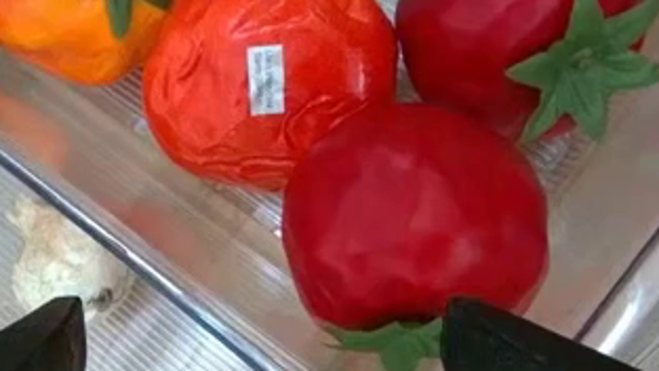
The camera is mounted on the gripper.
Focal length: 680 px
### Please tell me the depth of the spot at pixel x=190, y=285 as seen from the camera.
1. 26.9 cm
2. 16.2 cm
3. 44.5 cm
2. 16.2 cm

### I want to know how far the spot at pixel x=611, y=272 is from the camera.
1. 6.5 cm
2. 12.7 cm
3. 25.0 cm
3. 25.0 cm

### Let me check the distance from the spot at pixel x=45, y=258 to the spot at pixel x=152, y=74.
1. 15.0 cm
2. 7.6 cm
2. 7.6 cm

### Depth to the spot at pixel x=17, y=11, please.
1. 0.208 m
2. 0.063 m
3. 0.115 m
1. 0.208 m

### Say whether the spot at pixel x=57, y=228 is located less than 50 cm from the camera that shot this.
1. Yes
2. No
1. Yes

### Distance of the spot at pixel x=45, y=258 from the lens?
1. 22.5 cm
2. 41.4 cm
1. 22.5 cm

